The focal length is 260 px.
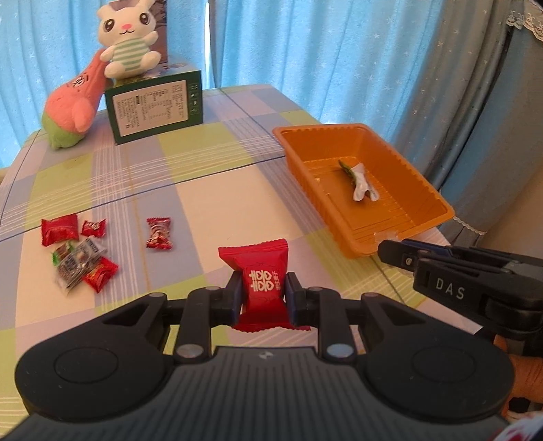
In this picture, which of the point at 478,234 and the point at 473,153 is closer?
the point at 473,153

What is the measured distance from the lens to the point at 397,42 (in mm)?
695

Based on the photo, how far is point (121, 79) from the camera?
398 millimetres

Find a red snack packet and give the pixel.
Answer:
[260, 290]

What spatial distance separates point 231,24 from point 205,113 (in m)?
0.356

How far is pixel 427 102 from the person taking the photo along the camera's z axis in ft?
3.122

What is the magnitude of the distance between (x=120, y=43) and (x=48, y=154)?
0.311 metres

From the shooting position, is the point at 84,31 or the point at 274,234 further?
the point at 84,31

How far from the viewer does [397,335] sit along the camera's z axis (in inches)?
2.50

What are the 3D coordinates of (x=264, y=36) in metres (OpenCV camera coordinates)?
(-0.019, -0.593, 0.676)

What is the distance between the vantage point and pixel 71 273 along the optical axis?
0.244 meters

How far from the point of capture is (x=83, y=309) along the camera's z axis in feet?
0.783

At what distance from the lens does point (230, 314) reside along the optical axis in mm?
94

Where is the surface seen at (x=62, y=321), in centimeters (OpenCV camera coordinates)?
(-25.6, 12.7, 21.9)

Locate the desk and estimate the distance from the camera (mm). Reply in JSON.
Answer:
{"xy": [210, 190], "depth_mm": 397}

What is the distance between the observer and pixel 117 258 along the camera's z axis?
0.967 feet

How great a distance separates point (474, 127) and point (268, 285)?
130.8cm

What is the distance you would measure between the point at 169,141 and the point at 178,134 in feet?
0.103

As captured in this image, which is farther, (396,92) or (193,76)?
(396,92)
